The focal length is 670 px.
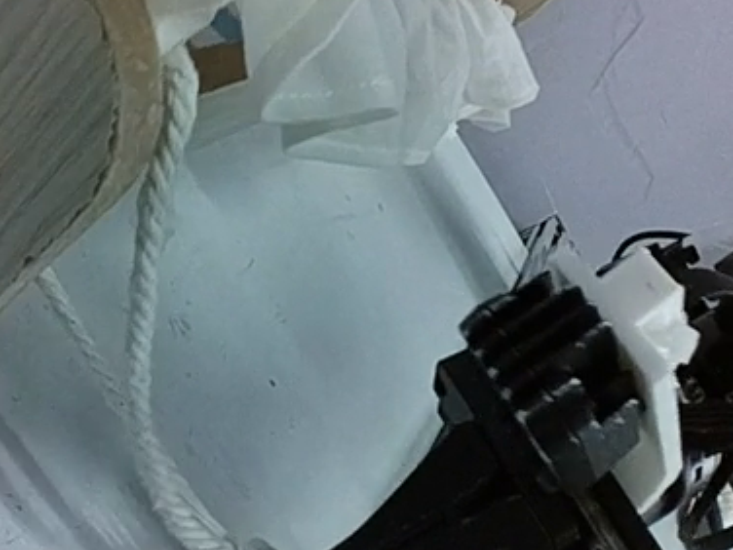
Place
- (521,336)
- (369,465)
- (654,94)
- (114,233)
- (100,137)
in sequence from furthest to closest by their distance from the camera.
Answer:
(654,94)
(369,465)
(114,233)
(521,336)
(100,137)

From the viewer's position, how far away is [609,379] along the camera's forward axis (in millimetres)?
121

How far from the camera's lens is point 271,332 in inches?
12.38

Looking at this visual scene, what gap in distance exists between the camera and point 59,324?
22.3 cm

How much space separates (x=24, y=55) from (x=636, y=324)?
0.12 meters

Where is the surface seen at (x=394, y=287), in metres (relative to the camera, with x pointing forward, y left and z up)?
(0.421, -0.018, -0.008)

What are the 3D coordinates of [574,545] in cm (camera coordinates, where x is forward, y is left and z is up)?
(17.1, -6.0, -7.5)

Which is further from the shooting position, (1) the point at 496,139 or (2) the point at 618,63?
(1) the point at 496,139

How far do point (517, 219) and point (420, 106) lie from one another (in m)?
0.44

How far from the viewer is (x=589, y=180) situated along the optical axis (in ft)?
2.16

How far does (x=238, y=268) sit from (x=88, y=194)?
20.6 centimetres

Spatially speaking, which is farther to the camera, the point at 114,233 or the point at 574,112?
the point at 574,112

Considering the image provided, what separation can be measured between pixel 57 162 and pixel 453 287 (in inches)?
15.63

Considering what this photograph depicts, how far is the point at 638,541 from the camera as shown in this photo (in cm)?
16.6

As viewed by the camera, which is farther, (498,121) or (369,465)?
(498,121)

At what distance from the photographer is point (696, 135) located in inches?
23.61

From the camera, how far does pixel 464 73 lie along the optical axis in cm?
31.0

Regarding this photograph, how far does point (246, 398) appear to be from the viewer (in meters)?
0.28

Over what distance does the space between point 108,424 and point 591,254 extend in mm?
573

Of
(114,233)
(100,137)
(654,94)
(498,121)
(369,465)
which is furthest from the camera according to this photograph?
(654,94)

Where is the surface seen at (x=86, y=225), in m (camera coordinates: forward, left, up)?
(0.117, 0.052, 0.009)

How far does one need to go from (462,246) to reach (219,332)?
0.29 m

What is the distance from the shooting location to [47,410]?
0.21 meters
